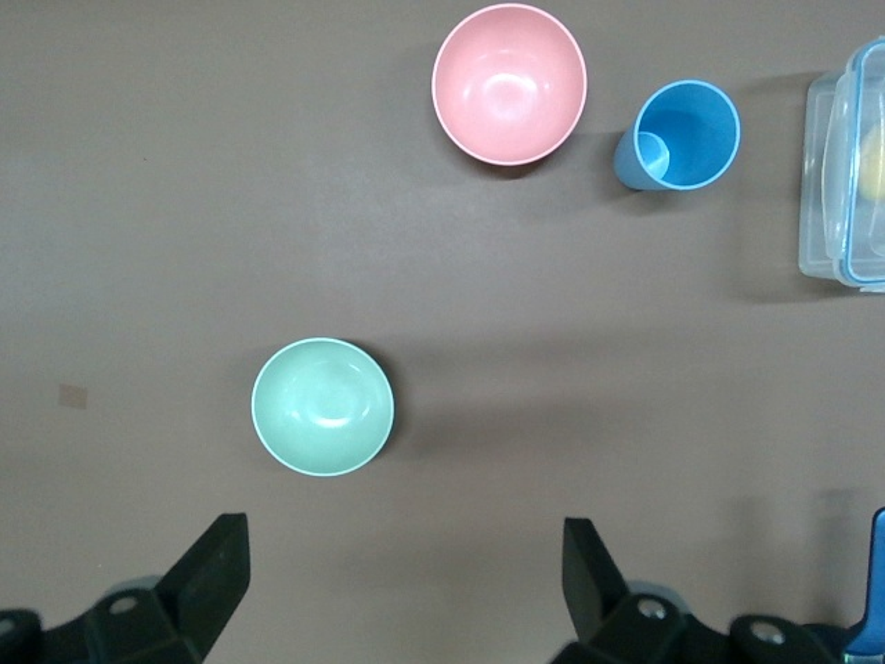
How far does the pink bowl at [508, 69] lie from the point of view of this shot? -> 49.9 centimetres
Quick check: width of the green bowl at [321, 394]? -> 13.8 centimetres
What distance is there between the green bowl at [321, 394] and the blue cup at [681, 144]? -> 42.7 centimetres
